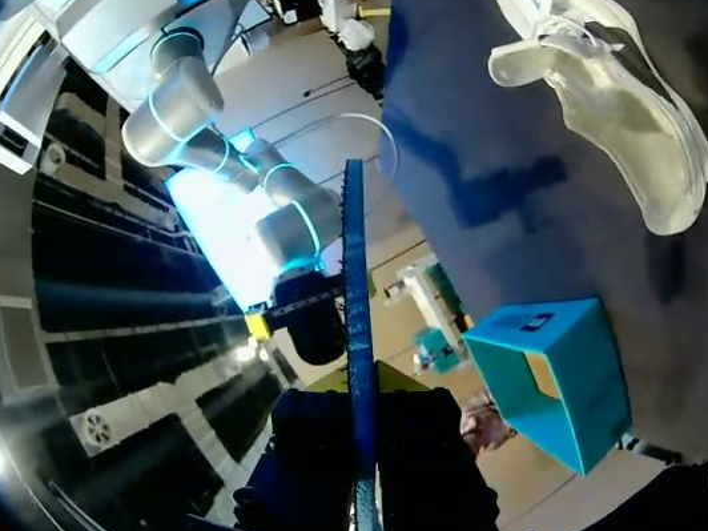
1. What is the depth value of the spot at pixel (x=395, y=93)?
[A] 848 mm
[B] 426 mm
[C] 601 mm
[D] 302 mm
C
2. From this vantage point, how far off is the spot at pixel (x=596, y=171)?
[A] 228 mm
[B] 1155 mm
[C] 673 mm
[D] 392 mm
A
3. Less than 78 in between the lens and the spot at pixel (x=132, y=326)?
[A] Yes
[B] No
B
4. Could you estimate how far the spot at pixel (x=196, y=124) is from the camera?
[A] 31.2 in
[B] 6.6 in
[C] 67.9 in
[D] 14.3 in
D
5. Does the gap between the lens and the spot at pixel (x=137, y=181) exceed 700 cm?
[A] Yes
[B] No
B
